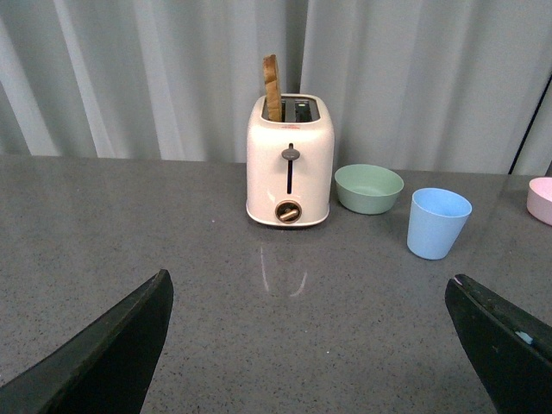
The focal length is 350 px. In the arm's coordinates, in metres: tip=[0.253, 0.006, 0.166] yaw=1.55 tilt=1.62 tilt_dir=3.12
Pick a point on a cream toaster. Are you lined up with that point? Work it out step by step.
Cream toaster: pixel (289, 162)
Going straight down, the gripper lands: below the image
Error right in the image ~ 0.014 m
Error up in the image ~ 0.371 m
Image right, in the arm's axes = (cos(yaw), sin(yaw)) = (cos(1.55), sin(1.55)) = (0.021, 1.000)
Image up, in the arm's axes = (-sin(yaw), cos(yaw)) = (-1.000, 0.021)
Move = error right * image right + error up * image up = 0.014 * (0.021, 1.000) + 0.371 * (-1.000, 0.021) = (-0.371, 0.022) m
Goal = tip + move = (0.253, 0.006) + (-0.371, 0.022) = (-0.118, 0.028) m
Distance to move = sqrt((-0.371)**2 + 0.022**2) = 0.372 m
Lined up (within 0.02 m)? 0.372 >= 0.02, so no
